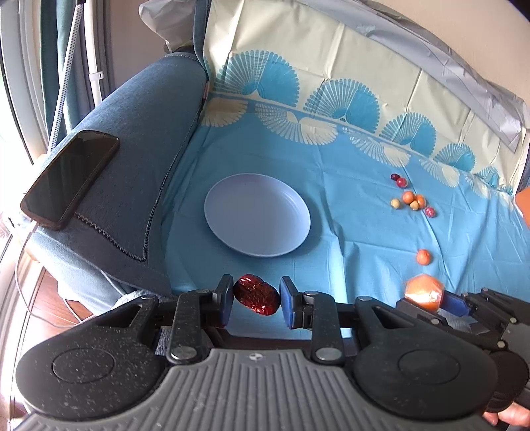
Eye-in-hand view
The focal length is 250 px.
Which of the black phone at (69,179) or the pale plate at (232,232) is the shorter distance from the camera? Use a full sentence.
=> Of the black phone at (69,179) and the pale plate at (232,232), nearest the camera position is the black phone.
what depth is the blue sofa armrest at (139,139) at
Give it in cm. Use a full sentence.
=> The distance from the camera to the blue sofa armrest at (139,139) is 34.0 centimetres.
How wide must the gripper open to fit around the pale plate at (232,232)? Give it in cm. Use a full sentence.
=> The real-world width of the pale plate at (232,232) is close to 19.7 centimetres.
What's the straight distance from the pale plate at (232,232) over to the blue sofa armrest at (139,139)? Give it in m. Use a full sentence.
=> The actual distance between the pale plate at (232,232) and the blue sofa armrest at (139,139) is close to 0.219 metres.
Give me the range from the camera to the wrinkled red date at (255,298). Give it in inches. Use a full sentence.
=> The distance between the lens and the wrinkled red date at (255,298) is 5.2 inches.
